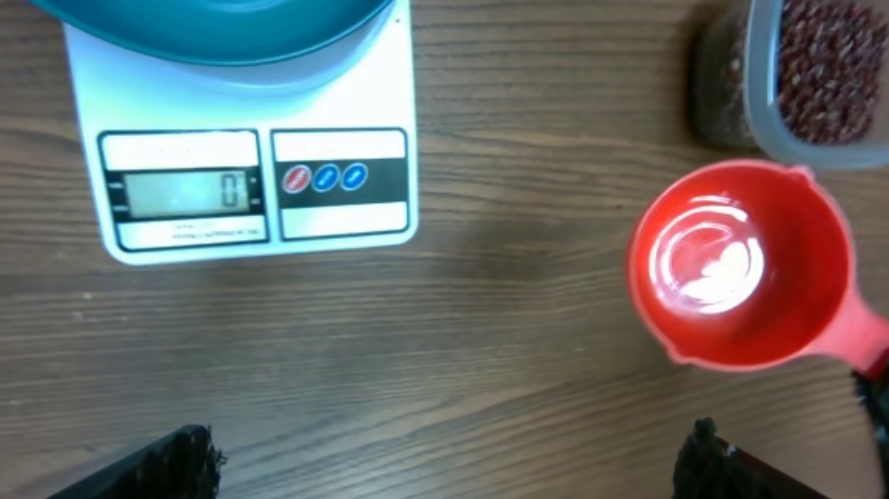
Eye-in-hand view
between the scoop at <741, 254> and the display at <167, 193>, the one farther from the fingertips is the display.
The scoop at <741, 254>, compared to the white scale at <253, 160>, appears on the right side in the image.
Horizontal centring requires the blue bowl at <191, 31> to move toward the right.
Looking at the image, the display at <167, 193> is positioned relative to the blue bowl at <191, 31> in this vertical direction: down.
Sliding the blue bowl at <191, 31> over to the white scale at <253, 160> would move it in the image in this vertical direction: down.
